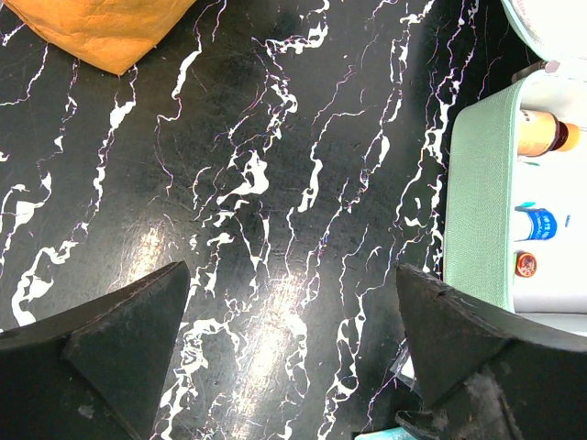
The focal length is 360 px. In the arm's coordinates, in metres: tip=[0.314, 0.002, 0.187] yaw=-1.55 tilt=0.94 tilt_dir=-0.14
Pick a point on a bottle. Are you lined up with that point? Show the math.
Bottle: at (543, 133)
Going straight down, the gripper lands at: (249, 255)
Gap right in the image ≈ 0.265 m
Gap up in the image ≈ 0.117 m
Image right, in the arm's axes = (cos(yaw), sin(yaw)) = (cos(-1.55), sin(-1.55)) = (0.021, -1.000)
Image up, in the arm's axes = (-sin(yaw), cos(yaw)) = (1.000, 0.021)
Move = gap right × image right + gap up × image up = 0.265 × (0.021, -1.000) + 0.117 × (1.000, 0.021) = (0.123, -0.263) m
New position = tip + move = (0.314, 0.002) + (0.123, -0.263) = (0.437, -0.261) m
Distance to move = √(0.123² + (-0.263)²) = 0.290 m
Lined up (within 0.02 m)? 0.290 ≥ 0.02, so no
